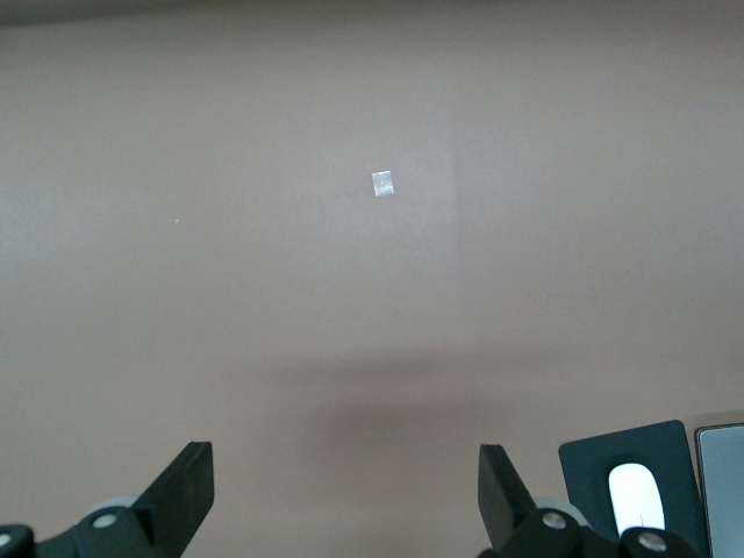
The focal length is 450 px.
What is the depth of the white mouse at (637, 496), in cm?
53.4
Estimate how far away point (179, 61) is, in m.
0.581
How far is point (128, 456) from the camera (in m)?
0.624
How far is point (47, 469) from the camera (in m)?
0.634
